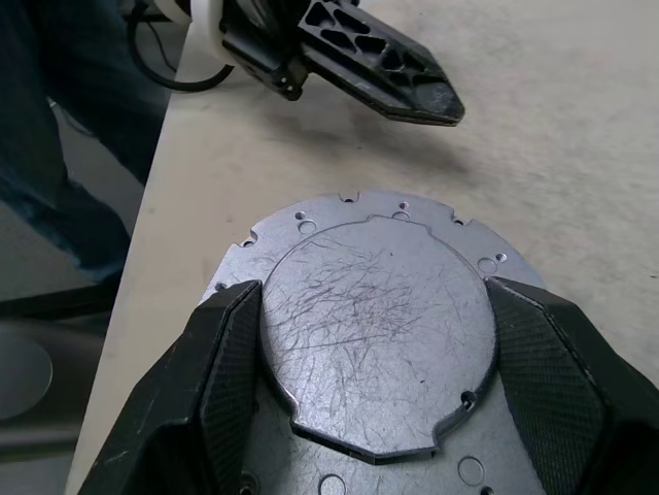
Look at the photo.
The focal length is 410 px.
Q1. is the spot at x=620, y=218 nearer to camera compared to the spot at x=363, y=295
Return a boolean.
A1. false

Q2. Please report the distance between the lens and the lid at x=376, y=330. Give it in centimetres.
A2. ~9.5 cm

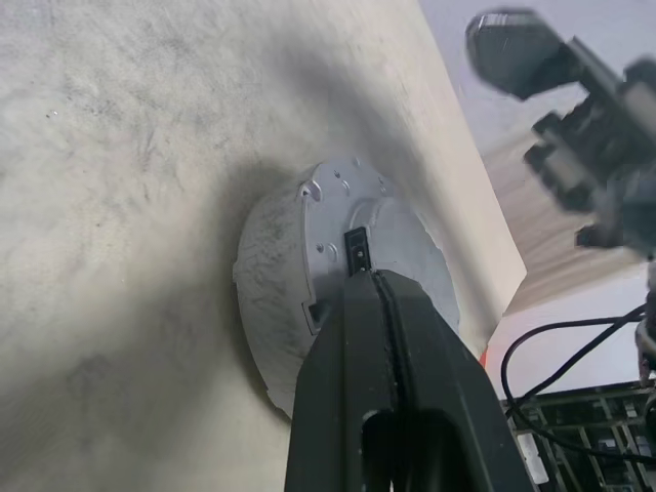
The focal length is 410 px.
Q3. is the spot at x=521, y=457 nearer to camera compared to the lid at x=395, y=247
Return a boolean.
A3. true

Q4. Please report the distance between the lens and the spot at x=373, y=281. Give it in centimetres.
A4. ~8.7 cm

